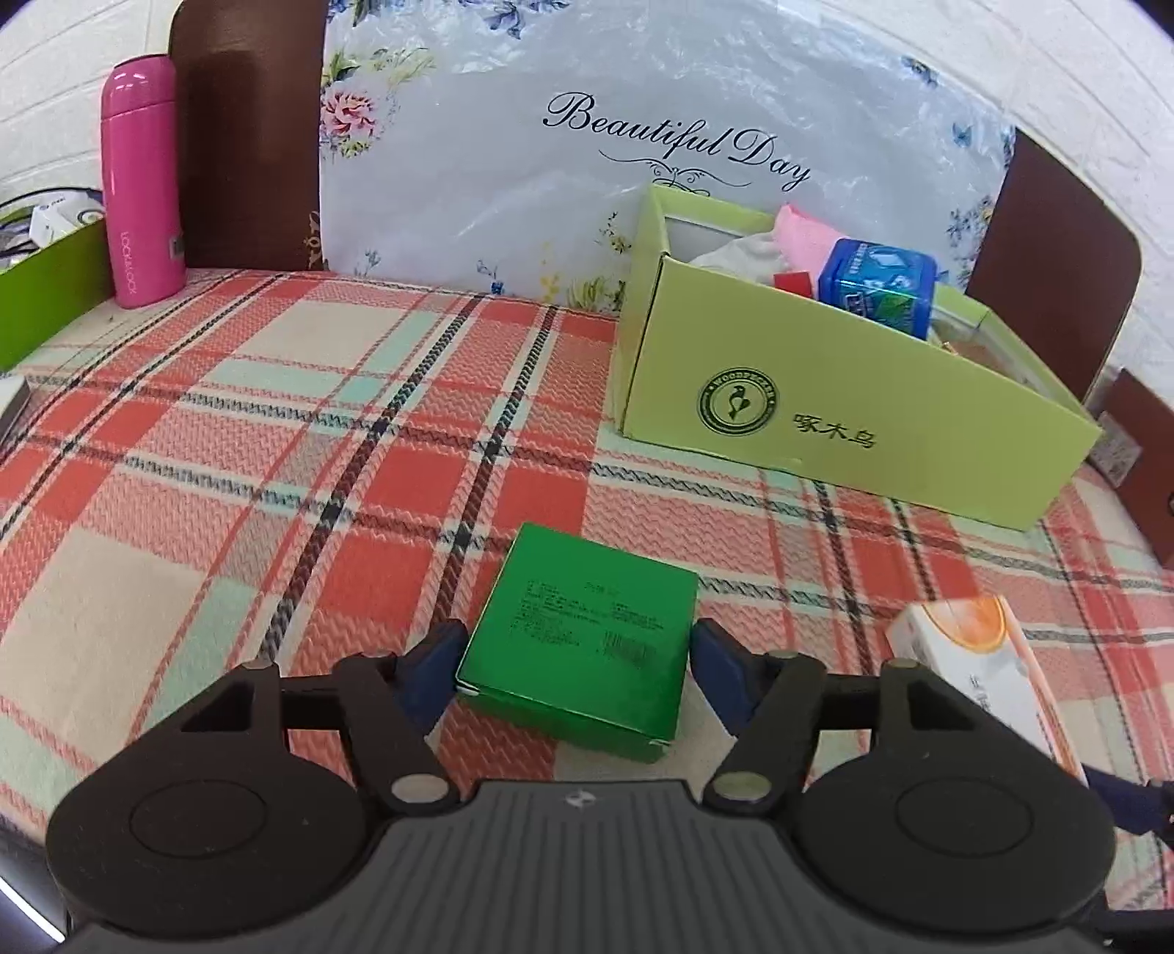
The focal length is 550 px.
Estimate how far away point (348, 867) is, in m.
0.045
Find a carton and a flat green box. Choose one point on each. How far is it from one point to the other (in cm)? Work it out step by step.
Carton: at (844, 397), depth ≈ 21.7 cm
Flat green box: at (588, 632), depth ≈ 14.8 cm
Offset across the image ≈ 14.0 cm
Depth offset = 21.7 - 14.8 = 6.9 cm
Straight-line distance = √(offset across the image² + depth offset²) = √(14.0² + 6.9²) = 15.6 cm
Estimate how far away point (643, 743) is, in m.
0.133
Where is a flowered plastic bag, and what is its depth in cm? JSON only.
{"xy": [588, 147], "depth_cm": 29.3}
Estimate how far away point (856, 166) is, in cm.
27.7
